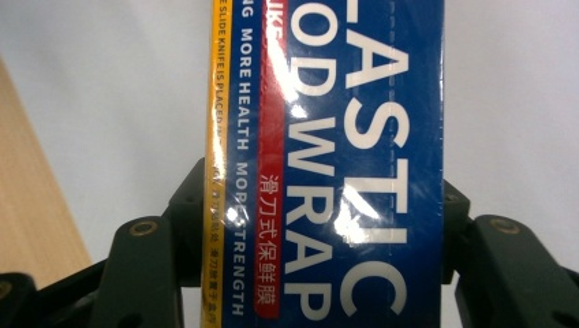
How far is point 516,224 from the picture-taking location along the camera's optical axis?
72mm

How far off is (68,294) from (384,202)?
75 mm

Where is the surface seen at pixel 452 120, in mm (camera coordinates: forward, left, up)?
(166, -92, 24)

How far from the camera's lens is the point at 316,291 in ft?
0.231

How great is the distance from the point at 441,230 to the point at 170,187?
0.487 feet

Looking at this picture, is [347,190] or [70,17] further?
[70,17]

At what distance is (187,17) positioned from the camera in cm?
18.4

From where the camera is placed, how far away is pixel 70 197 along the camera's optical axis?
179mm

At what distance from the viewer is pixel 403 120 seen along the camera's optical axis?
2.80 inches

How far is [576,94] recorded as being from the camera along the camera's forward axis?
162mm

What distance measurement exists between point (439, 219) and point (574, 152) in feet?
0.491

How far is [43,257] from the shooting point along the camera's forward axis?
0.624 feet

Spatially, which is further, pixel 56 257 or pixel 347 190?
pixel 56 257

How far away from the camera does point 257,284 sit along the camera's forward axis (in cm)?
7.1

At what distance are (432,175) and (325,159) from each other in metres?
0.026

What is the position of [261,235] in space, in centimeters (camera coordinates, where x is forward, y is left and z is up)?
(7.1, 0.7, -1.7)

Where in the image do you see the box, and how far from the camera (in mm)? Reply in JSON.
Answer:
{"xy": [328, 157], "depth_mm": 71}

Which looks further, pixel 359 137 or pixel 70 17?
pixel 70 17
